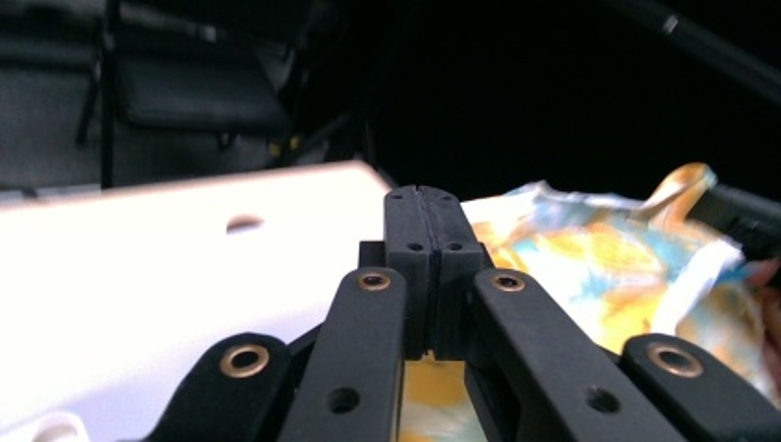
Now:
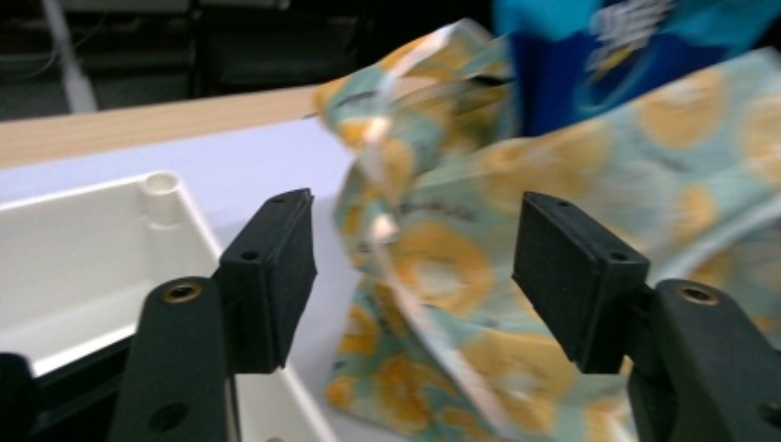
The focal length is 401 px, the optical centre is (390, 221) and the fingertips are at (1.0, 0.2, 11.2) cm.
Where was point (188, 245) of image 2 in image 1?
out of view
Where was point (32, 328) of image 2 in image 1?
out of view
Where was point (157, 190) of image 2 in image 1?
[55, 438]
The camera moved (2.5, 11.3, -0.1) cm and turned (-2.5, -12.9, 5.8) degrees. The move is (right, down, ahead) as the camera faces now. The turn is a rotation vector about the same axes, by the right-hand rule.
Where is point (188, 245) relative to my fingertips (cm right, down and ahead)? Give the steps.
In image 1: out of view, so can't triangulate
Estimated depth: about 21.3 cm
Right of the camera = (x - centre x) * depth / focal length = (188 - 390) * 21.3 / 401 = -10.7 cm
Down from the camera = (y - centre y) * depth / focal length = (245 - 221) * 21.3 / 401 = 1.3 cm
Offset = (right, down, depth) - fingertips = (-10.7, 1.3, 21.3) - (1.0, 0.2, 11.2) = (-11.7, 1.1, 10.1) cm
Is that point where the fingertips would close? no
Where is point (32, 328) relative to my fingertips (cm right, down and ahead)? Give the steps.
In image 1: out of view, so can't triangulate
Estimated depth: about 20.9 cm
Right of the camera: about -18.9 cm
Down from the camera: about 5.7 cm
Offset = (right, down, depth) - fingertips = (-18.9, 5.7, 20.9) - (1.0, 0.2, 11.2) = (-19.9, 5.5, 9.7) cm
Is that point where the fingertips would close? no
